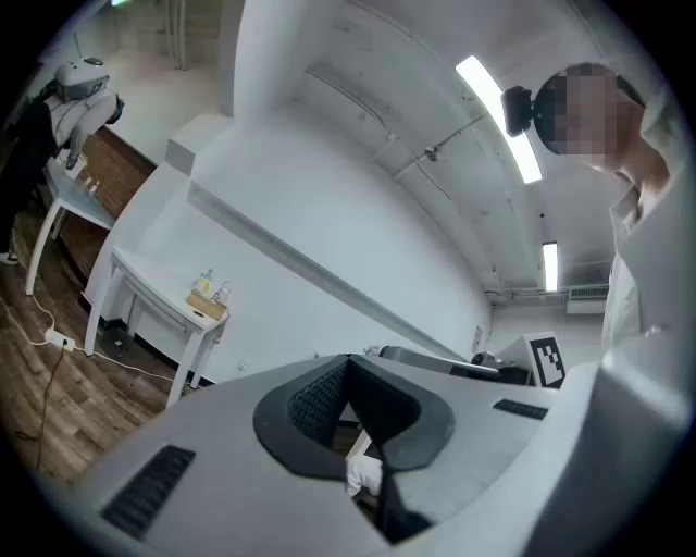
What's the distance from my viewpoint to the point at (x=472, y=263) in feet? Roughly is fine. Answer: 9 feet
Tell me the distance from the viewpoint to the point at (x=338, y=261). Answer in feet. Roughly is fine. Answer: 5 feet
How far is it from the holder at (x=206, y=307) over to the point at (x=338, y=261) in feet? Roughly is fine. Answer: 3 feet
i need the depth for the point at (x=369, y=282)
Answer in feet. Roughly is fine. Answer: 5 feet
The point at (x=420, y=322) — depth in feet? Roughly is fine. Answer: 6 feet
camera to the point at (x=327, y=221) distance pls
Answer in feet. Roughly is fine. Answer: 5 feet
